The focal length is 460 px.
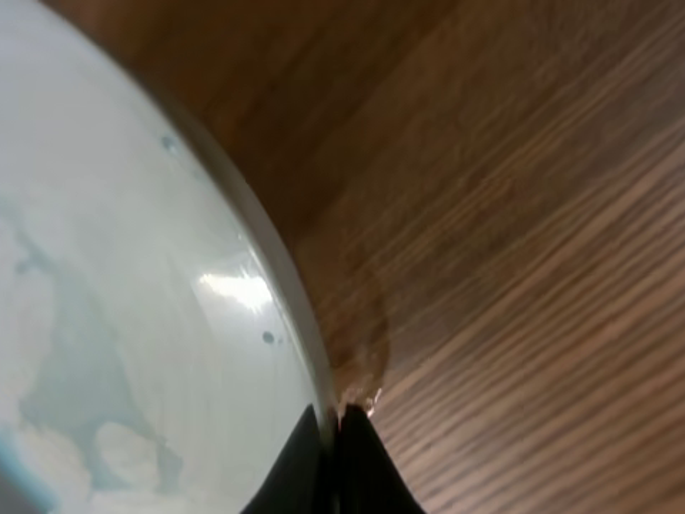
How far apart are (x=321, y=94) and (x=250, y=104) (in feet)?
0.093

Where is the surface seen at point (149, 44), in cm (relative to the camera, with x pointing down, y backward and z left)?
(-8.2, -17.7, 7.5)

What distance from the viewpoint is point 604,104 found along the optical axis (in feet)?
0.492

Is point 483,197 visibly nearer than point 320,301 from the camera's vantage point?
Yes

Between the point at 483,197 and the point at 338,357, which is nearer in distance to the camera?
the point at 483,197

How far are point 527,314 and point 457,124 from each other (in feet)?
0.245

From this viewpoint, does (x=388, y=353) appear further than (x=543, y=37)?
Yes

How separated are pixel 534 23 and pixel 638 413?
0.476 feet

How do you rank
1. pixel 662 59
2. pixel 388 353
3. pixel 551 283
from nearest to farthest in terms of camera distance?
pixel 662 59, pixel 551 283, pixel 388 353

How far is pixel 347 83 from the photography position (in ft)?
0.542

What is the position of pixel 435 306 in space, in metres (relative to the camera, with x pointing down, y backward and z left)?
(0.019, -0.180, -0.036)

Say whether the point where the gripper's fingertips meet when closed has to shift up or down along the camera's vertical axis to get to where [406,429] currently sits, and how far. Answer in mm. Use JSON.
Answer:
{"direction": "down", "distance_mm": 39}

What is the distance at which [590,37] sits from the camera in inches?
5.74

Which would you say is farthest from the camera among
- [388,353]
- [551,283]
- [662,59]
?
[388,353]

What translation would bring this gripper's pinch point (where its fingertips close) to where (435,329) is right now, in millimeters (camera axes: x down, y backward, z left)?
(-6, -88, -39)

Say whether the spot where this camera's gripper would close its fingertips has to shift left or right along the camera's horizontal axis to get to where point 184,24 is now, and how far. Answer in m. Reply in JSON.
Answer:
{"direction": "left", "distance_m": 0.057}

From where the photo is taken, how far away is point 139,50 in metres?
0.178

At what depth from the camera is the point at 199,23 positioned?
17.1cm

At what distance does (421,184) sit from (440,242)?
0.022 meters

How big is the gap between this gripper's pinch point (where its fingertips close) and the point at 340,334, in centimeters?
9.7

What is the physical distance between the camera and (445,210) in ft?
0.557

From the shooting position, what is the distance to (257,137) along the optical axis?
0.583 feet

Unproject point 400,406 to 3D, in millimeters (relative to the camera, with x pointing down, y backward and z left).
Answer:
(63, -196, -24)

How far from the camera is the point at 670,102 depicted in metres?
0.146

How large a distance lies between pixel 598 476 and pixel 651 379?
46mm

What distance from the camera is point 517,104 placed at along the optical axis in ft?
0.510

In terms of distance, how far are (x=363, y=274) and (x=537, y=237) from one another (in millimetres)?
65
